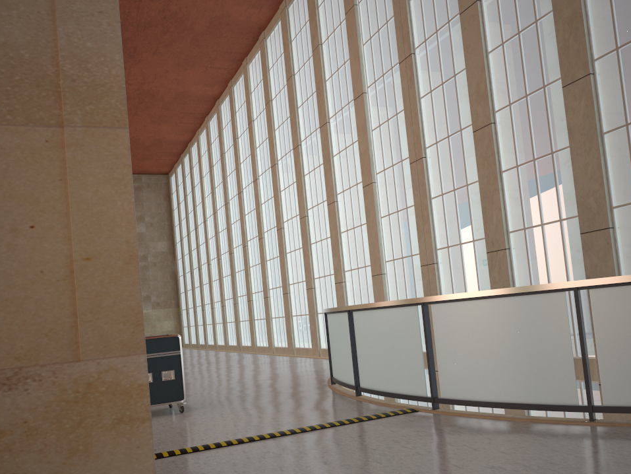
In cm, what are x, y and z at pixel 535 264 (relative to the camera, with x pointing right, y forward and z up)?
(571, 1521, -72)

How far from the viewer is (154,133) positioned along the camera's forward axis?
47.5m

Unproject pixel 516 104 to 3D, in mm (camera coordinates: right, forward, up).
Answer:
(5304, 15757, 3471)

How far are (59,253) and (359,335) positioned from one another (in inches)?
267

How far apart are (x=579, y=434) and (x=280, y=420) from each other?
4.60 meters

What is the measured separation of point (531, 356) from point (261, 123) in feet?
92.7

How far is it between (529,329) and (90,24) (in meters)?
6.23

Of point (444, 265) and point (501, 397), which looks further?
point (444, 265)

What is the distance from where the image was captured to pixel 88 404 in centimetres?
491

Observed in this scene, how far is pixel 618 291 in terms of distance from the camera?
704cm

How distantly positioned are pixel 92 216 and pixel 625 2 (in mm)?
12423

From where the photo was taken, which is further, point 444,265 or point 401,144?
point 401,144

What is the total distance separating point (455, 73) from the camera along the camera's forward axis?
18022 millimetres

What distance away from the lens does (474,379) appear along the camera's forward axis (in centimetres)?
828

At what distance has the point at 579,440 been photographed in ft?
20.7

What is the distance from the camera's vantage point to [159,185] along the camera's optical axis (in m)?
59.7

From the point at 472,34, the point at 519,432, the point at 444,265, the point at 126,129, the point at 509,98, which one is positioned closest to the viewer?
the point at 126,129

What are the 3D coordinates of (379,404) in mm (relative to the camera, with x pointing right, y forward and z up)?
(1113, 9971, -2904)

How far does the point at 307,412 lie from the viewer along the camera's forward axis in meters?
9.81

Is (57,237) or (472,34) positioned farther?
(472,34)

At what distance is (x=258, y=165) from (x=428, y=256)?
1781 cm

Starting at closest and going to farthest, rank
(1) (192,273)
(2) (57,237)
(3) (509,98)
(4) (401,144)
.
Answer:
(2) (57,237) < (3) (509,98) < (4) (401,144) < (1) (192,273)

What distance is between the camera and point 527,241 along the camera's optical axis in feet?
50.7
